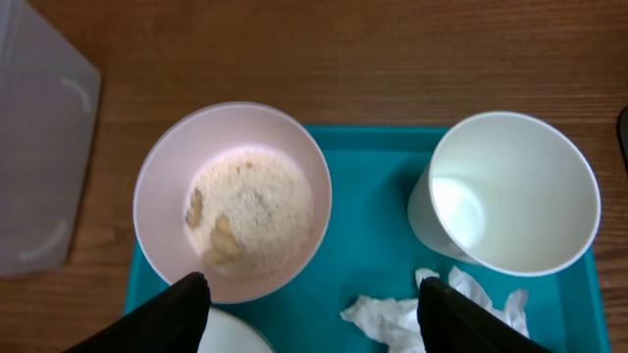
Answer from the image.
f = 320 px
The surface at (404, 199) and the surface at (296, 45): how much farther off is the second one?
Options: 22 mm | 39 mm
39 mm
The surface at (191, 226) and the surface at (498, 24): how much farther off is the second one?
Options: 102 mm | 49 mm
49 mm
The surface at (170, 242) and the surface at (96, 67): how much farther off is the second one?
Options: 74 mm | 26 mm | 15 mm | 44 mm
74 mm
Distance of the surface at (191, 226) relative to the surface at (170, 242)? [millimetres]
20 mm
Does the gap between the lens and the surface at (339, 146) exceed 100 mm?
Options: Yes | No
Yes
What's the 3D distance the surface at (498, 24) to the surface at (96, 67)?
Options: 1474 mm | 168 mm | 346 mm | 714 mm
346 mm
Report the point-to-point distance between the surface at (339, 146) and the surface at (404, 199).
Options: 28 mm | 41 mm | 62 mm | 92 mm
62 mm
